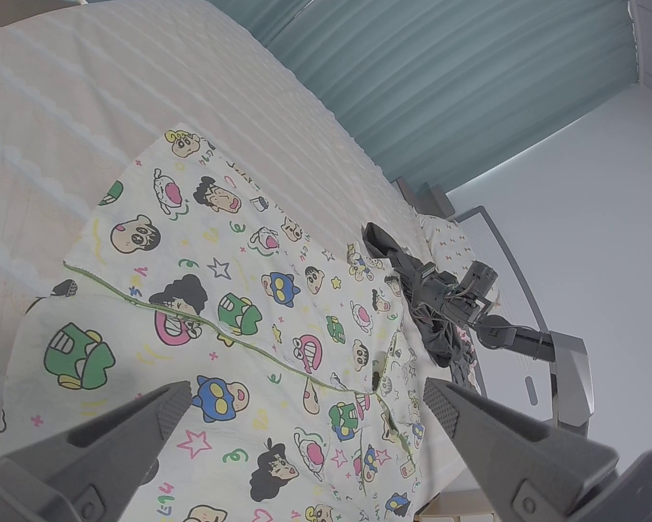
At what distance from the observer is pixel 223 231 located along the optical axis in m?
0.28

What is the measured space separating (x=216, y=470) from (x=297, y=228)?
1.134 feet

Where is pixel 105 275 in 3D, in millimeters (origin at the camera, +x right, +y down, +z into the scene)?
(-174, 11, 153)

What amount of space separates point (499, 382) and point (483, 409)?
1507mm

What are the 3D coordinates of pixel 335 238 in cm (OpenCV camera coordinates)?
(2.0, -4.6, 51.2)

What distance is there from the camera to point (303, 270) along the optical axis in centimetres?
36.8

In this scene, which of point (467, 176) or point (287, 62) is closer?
point (287, 62)

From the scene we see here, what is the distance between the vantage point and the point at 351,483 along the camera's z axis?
240mm

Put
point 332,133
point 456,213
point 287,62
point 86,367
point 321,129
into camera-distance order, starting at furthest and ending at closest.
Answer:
1. point 456,213
2. point 287,62
3. point 332,133
4. point 321,129
5. point 86,367

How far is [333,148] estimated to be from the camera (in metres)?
0.82

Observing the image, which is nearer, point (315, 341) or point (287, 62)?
point (315, 341)

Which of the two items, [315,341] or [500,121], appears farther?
[500,121]

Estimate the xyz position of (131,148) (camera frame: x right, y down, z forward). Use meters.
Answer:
(-0.216, -0.128, 0.215)

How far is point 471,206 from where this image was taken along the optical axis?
5.737 feet

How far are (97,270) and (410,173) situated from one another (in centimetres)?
194.2

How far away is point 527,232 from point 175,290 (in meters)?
1.90

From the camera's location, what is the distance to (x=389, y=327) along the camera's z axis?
0.49m

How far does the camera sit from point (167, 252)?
20.9cm

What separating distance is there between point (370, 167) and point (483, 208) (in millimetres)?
1080

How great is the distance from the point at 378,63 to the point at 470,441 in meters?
1.57

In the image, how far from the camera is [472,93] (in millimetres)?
1243

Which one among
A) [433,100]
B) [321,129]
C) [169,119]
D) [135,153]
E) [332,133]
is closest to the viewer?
[135,153]

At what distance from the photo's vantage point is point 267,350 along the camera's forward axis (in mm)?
250
